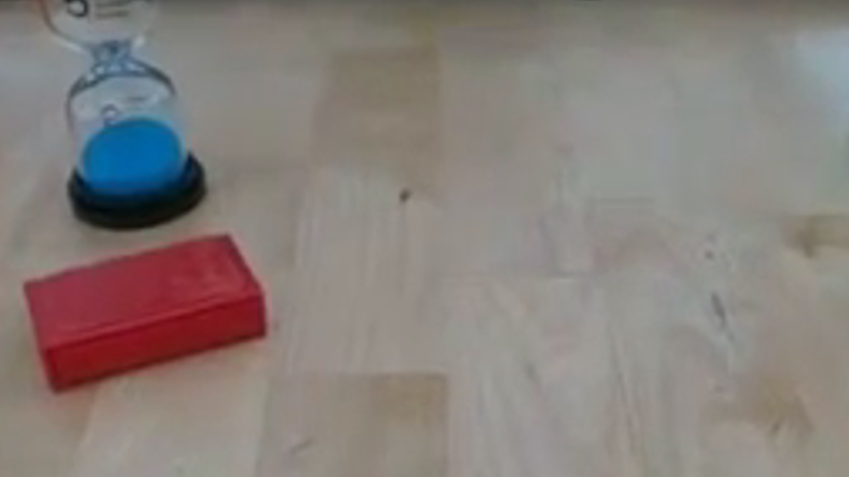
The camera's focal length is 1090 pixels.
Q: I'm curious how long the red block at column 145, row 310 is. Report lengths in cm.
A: About 6.2 centimetres, I think.
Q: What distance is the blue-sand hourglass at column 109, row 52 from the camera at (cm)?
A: Estimated at 33.3 centimetres.
